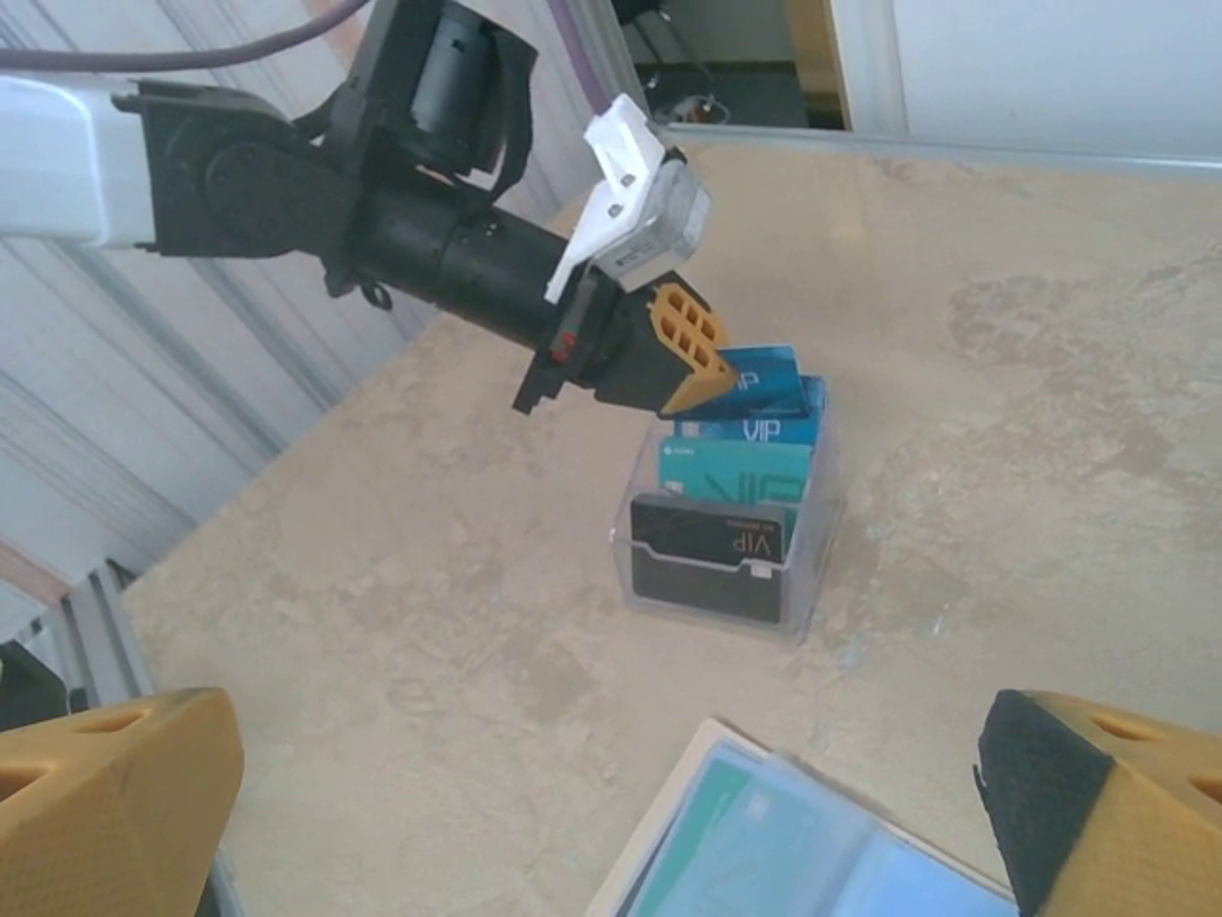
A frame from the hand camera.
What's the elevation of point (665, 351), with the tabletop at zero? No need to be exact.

5 inches

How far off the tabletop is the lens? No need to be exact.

14 inches

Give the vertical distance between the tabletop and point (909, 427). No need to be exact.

0 inches

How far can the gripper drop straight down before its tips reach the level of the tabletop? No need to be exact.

11 inches

